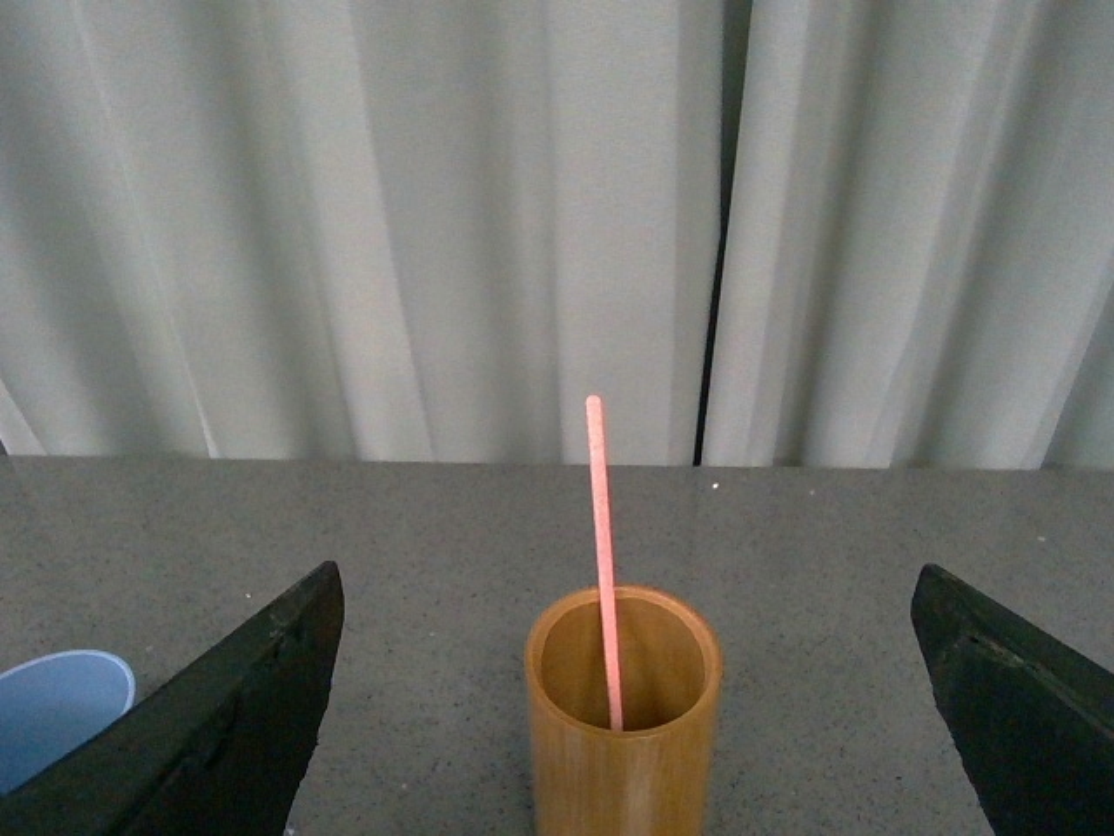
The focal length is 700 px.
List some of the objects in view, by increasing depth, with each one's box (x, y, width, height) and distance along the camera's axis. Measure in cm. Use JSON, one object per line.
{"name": "brown wooden cup", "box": [526, 585, 196, 251], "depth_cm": 26.2}
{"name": "pink stick", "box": [585, 395, 38, 337], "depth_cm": 30.2}
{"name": "blue cup", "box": [0, 650, 134, 144], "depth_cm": 31.5}
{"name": "white curtain", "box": [0, 0, 1114, 467], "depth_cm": 57.2}

